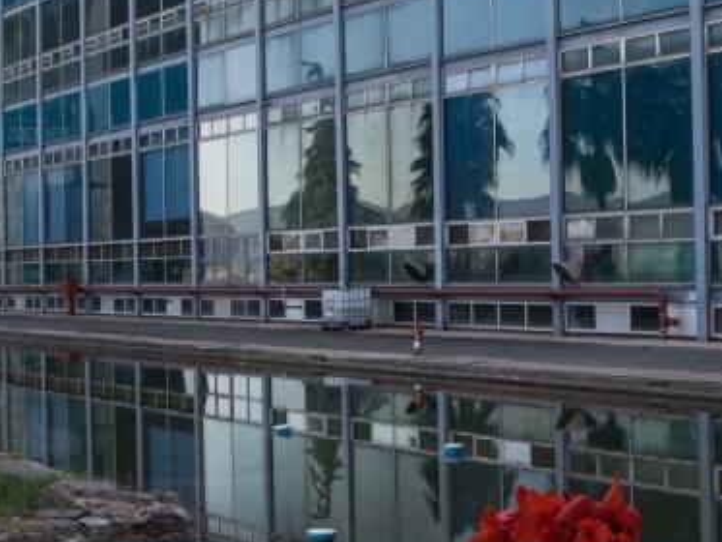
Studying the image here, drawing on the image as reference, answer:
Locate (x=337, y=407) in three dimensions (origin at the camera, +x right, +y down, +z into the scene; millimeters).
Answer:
(-331, 1907, 20344)

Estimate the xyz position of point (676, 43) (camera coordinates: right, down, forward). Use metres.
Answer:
(5.80, -4.20, 26.80)

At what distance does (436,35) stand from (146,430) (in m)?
16.7

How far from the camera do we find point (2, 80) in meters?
57.4

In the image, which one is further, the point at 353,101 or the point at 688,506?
the point at 353,101

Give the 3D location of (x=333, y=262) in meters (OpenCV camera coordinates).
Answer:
(-0.69, -0.23, 36.35)

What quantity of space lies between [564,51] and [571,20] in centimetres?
63

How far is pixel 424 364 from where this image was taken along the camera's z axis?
2411cm

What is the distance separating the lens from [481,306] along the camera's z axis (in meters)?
31.5

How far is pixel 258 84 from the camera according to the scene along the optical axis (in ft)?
129

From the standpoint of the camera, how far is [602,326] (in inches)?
1115

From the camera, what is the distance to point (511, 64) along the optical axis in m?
30.6

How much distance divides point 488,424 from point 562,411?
1668mm

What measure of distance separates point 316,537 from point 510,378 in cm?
1196

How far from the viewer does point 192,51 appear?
43.1 meters

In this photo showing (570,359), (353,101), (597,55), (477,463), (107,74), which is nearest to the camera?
(477,463)

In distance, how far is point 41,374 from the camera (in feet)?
93.7

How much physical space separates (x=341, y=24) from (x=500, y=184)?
7574 mm

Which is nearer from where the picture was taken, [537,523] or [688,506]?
[537,523]

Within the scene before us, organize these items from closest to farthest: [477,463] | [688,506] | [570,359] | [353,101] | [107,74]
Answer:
[688,506], [477,463], [570,359], [353,101], [107,74]

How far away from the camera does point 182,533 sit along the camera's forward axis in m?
11.2

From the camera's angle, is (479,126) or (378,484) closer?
(378,484)

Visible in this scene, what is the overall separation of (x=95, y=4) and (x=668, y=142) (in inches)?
1099
